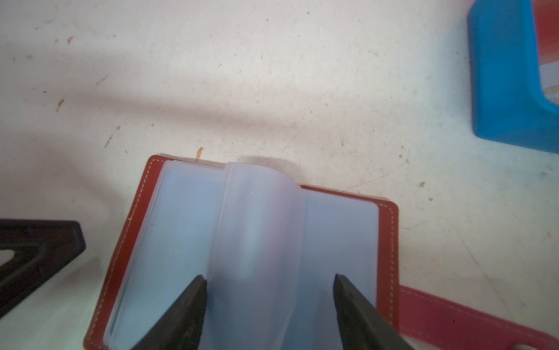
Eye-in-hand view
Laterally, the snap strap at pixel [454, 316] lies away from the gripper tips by 3.9 inches to the right.
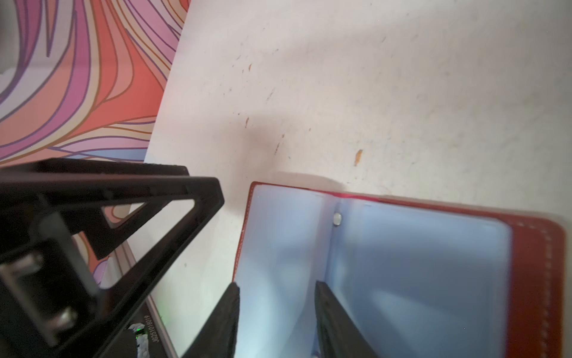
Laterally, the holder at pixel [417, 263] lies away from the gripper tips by 2.4 inches to the right.
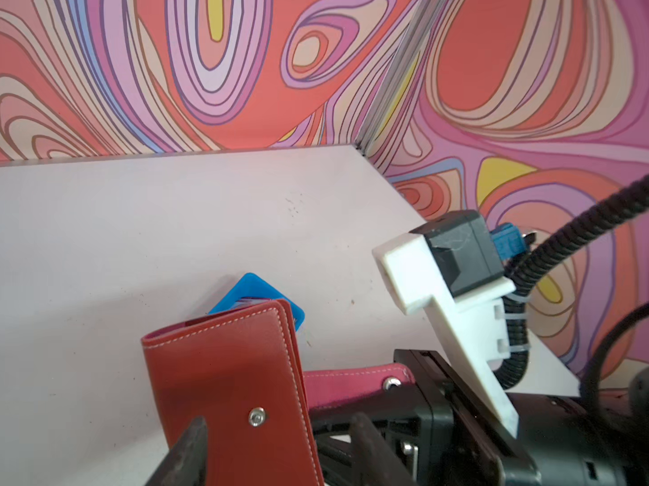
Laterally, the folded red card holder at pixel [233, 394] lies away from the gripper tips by 0.8 inches to the left.
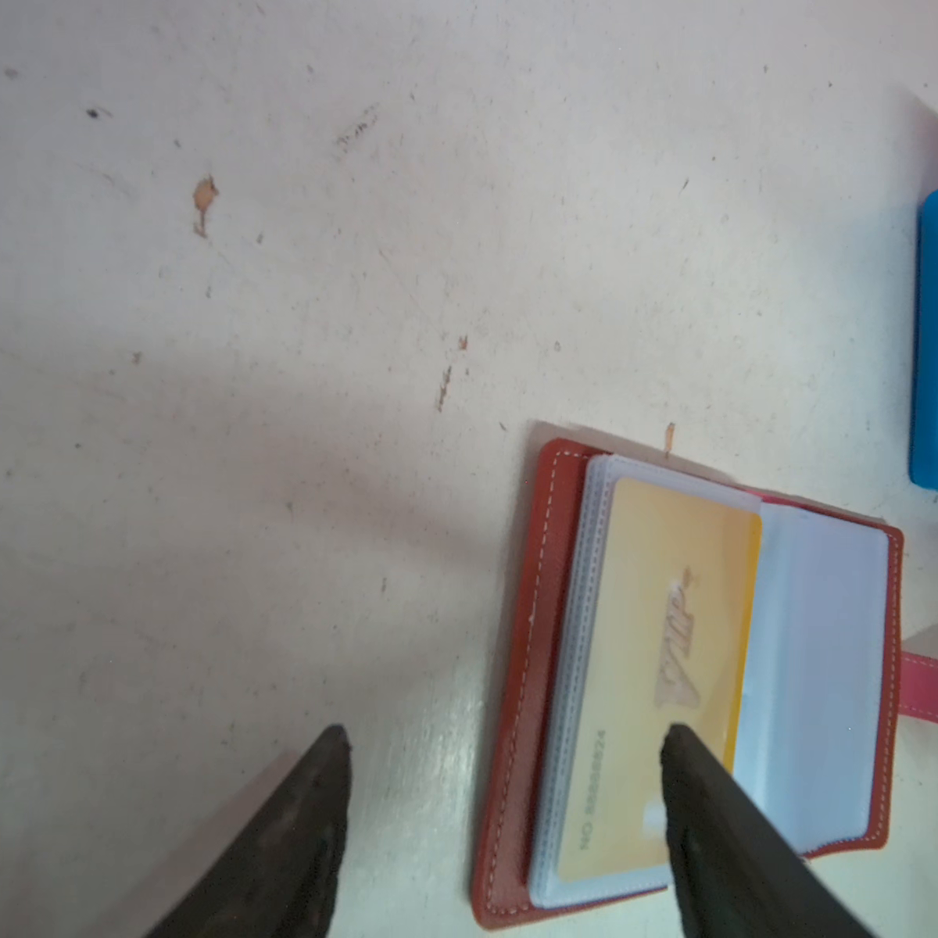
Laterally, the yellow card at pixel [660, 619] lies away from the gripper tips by 1.5 inches to the right.
